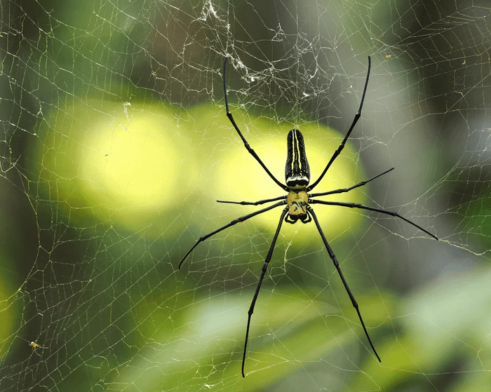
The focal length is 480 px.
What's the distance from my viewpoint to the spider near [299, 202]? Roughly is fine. Depth: 0.20 meters.
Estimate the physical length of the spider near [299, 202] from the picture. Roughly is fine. around 0.14 meters
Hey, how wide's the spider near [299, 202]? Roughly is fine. It measures about 0.09 meters.
